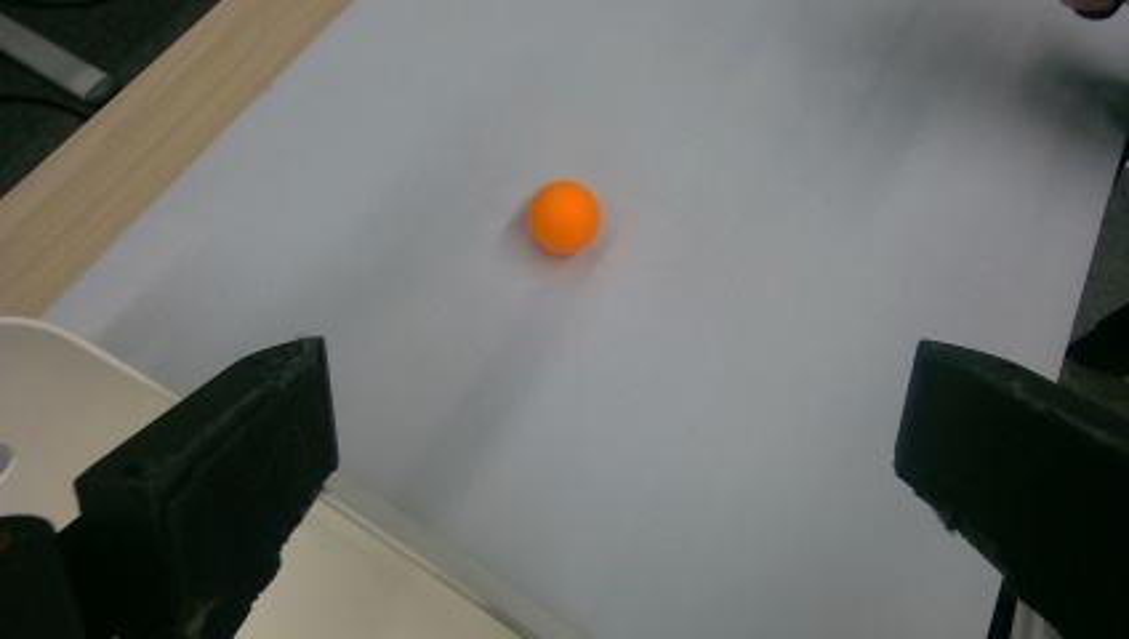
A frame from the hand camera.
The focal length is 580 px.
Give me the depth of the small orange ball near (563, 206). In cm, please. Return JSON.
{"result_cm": 31.0}
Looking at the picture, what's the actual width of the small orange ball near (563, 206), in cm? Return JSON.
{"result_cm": 3.9}
